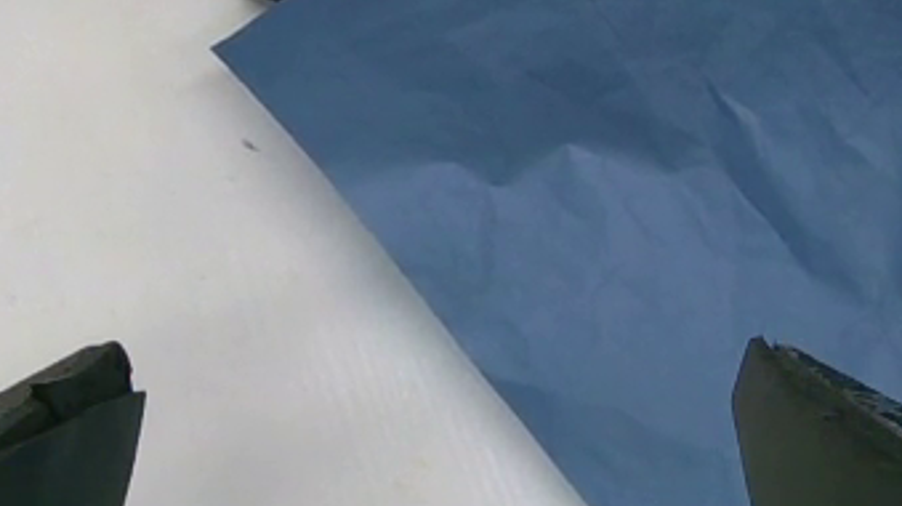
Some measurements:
Operator: Camera view: the dark blue sheet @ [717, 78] left or right of the gripper?
Robot: right
Operator: how much further does the gripper need to advance to be level with the dark blue sheet
Robot: 18.5 cm
